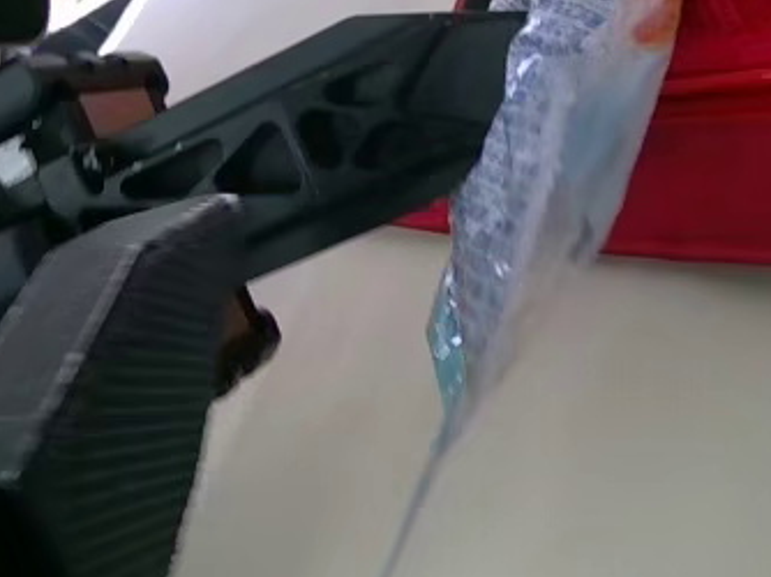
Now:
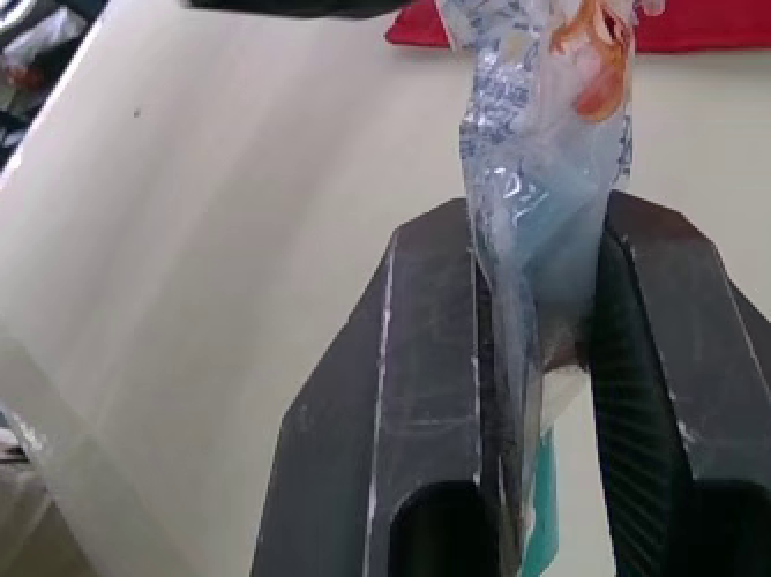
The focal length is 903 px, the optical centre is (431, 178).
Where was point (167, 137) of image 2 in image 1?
hidden
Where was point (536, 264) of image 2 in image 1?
moved
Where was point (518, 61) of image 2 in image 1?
moved
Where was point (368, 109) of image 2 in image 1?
[325, 292]
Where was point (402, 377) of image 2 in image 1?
on the gripper
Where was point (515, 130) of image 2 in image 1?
moved
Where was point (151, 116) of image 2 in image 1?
hidden
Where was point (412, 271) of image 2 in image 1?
on the gripper
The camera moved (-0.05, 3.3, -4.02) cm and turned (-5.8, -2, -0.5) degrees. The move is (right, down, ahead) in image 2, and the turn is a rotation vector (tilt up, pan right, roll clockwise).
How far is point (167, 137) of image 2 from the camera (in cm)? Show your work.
Same point in image 1: hidden, so can't triangulate
Estimated depth ≈ 46.5 cm
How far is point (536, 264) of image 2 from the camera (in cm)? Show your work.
Same point in image 1: it moved, so can't triangulate
Estimated depth ≈ 7.7 cm
